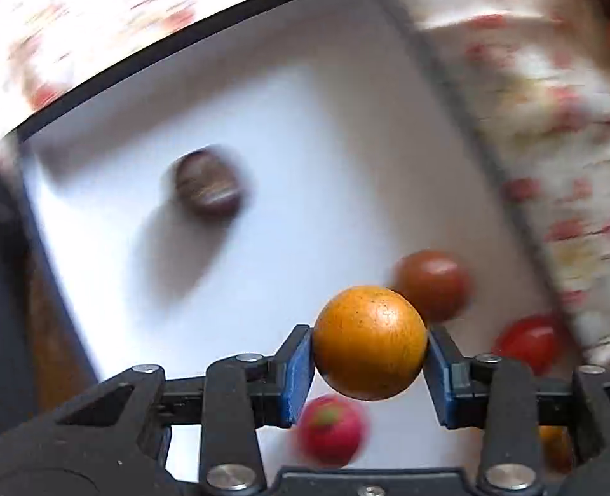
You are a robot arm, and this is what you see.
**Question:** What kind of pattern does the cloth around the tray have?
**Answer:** It has a blurry, flower-like pattern in reds and yellows on a pale background.

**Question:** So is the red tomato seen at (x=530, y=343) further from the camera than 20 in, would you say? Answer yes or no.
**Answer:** no

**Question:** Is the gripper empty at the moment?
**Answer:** No, it has a round orange fruit between its jaws.

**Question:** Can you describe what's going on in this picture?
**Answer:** A dark gripper is holding a round orange fruit above a white tray with dark edges. Several other round items, in red, pink, reddish-brown and dark brown, lie in the tray. A patterned cloth is visible around it, and much of the background is blurred.

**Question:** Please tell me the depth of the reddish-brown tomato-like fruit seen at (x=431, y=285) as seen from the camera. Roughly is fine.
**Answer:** 8 in

